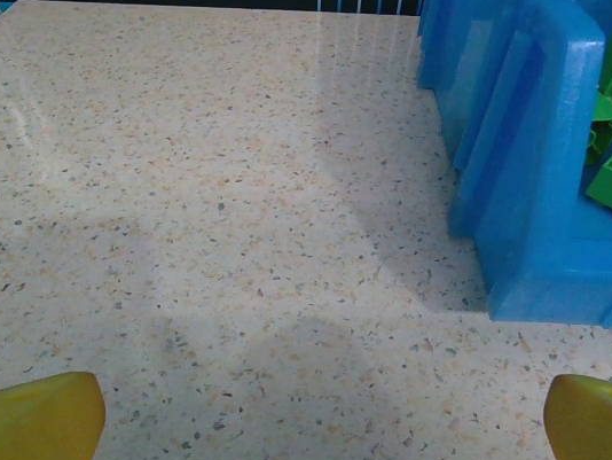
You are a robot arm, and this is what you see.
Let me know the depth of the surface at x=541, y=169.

~5.1 inches

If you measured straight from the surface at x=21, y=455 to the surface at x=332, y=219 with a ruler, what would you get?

~6.7 inches

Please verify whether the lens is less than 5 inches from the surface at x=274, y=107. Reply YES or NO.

NO

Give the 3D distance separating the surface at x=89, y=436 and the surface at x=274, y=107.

~9.3 inches

